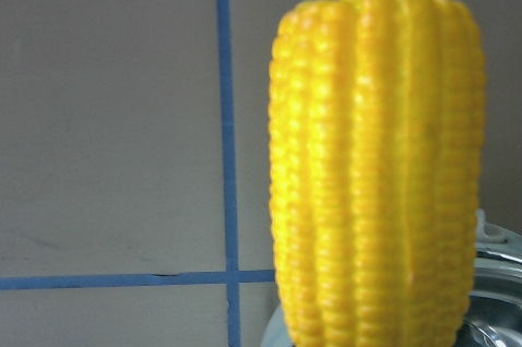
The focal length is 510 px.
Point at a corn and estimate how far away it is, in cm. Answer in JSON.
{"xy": [378, 79], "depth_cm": 10.4}
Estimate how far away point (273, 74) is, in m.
0.12
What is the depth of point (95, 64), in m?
0.39
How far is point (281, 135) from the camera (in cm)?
11.6
